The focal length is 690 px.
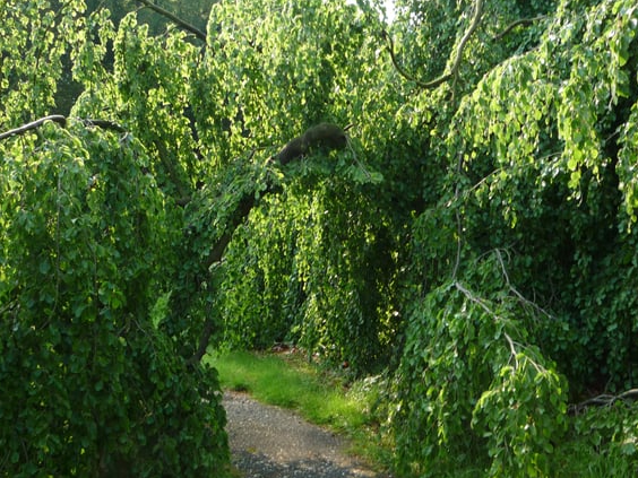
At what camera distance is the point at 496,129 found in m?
3.47

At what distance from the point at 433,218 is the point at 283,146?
1.37 m

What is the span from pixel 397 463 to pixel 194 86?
3201 millimetres

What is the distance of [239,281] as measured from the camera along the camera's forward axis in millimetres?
5377

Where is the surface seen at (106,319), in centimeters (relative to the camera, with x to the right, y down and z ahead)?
(-113, 43, 368)

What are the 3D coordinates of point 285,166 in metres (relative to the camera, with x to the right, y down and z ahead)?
(-0.24, -0.52, 4.93)

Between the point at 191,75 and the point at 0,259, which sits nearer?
the point at 0,259

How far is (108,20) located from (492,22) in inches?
120

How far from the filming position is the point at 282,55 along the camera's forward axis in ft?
16.2

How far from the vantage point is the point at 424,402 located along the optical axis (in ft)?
13.5

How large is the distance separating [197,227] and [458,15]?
3313 millimetres

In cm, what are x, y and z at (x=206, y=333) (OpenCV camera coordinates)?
(-83, 70, 509)

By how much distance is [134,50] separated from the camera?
17.1 feet

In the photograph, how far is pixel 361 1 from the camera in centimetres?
480

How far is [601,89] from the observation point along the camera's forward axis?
9.81 ft

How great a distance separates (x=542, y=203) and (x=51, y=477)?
11.3 feet

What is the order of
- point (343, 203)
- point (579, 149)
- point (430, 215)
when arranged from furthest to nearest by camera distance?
1. point (343, 203)
2. point (430, 215)
3. point (579, 149)

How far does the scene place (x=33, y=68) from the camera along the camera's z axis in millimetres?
5188

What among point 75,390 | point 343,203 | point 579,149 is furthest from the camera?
point 343,203

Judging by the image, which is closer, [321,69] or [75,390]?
[75,390]

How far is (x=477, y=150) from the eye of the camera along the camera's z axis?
514cm

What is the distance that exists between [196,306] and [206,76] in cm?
187

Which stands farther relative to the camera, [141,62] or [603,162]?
[141,62]
